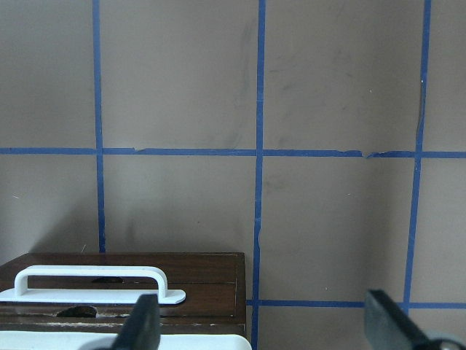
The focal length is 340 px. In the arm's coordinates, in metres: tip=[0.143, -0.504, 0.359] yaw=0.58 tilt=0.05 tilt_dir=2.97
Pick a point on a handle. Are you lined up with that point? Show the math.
Handle: pixel (20, 293)
Spot straight below the gripper: (250, 198)
Error right in the image ≈ -0.261 m
Error up in the image ≈ -0.081 m
Image right, in the arm's axes = (cos(yaw), sin(yaw)) = (cos(0.58), sin(0.58)) = (0.836, 0.548)
Image up, in the arm's axes = (-sin(yaw), cos(yaw)) = (-0.548, 0.836)
Move = error right × image right + error up × image up = -0.261 × (0.836, 0.548) + (-0.081) × (-0.548, 0.836) = (-0.174, -0.211) m
Goal = tip + move = (0.143, -0.504) + (-0.174, -0.211) = (-0.031, -0.715) m
Length of the move = √((-0.174)² + (-0.211)²) = 0.273 m
Lined up (within 0.02 m)? 0.273 ≥ 0.02, so no
